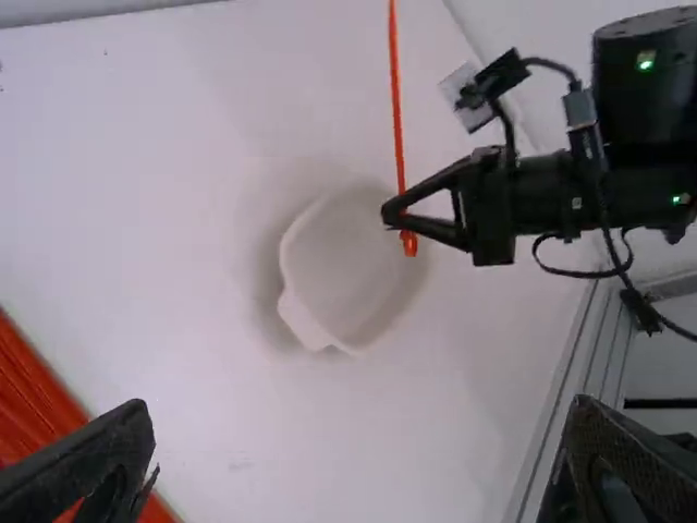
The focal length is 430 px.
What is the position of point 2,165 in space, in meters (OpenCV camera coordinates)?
(-0.253, -0.072, 0.300)

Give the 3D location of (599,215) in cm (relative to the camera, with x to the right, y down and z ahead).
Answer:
(15.7, -3.3, 27.5)

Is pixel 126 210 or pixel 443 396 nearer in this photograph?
pixel 126 210

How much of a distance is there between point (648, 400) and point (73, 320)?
0.967m

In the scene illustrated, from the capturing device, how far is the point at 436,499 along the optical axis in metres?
0.440

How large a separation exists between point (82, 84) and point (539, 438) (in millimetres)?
647

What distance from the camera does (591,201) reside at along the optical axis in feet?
0.898

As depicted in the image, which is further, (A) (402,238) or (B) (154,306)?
(A) (402,238)

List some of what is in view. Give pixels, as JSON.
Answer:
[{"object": "single red cable tie", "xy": [394, 109]}]

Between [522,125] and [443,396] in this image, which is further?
[522,125]

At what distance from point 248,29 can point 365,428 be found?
1.504 ft

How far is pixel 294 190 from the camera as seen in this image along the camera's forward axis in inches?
17.86

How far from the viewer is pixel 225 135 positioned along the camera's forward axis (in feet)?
1.389

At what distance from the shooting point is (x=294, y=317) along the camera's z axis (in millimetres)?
358

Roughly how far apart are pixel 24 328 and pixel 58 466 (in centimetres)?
27.4

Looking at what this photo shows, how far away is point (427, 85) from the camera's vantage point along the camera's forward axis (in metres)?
0.695

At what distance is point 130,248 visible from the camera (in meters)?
0.334

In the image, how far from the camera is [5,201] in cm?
29.4
